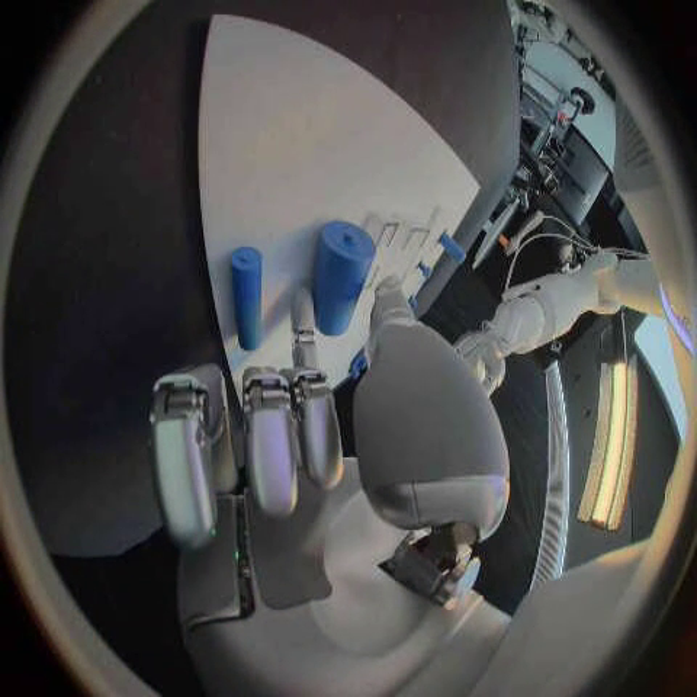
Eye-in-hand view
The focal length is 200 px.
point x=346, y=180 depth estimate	95 millimetres.
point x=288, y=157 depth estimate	67 millimetres.
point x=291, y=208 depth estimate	86 millimetres.
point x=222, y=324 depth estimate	102 millimetres.
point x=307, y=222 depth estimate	99 millimetres.
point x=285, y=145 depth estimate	63 millimetres.
